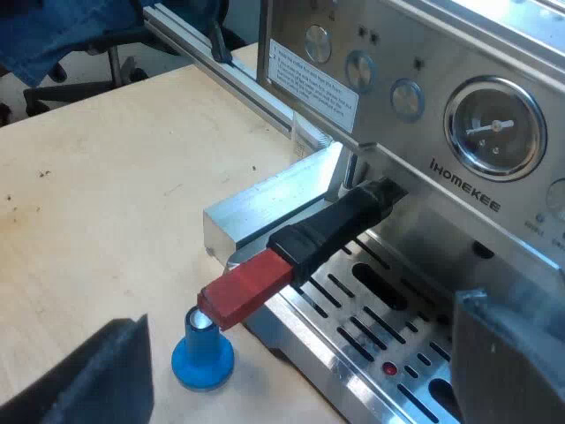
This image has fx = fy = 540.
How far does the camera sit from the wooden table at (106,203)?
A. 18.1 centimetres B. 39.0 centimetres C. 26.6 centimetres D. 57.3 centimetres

D.

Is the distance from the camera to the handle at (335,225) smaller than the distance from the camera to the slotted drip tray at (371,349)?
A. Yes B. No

A.

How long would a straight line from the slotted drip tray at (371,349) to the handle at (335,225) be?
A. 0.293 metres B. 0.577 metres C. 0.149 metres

C.

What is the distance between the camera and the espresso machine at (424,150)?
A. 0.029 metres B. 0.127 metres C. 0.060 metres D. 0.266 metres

D.

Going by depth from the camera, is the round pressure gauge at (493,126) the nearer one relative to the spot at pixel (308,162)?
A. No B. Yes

B.

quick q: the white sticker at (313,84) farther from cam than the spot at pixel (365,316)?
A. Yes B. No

B.

